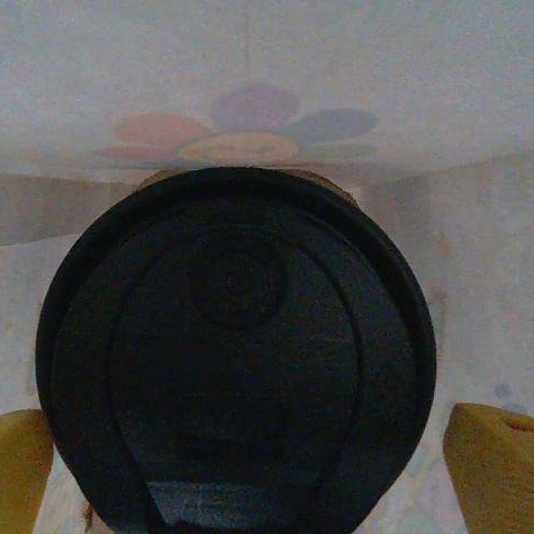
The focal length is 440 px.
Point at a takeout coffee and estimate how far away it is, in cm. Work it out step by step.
Pixel: (236, 356)
Endpoints: (36, 350), (435, 350)
Size in pixels = 435 - 36 = 399 px
Physical size ≈ 8.9 cm
Distance = focal length * physical size / size in pixels = 440 * 8.9 / 399 = 9.8 cm
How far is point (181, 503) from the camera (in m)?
0.096
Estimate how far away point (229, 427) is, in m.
0.095
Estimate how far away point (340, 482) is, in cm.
9.6
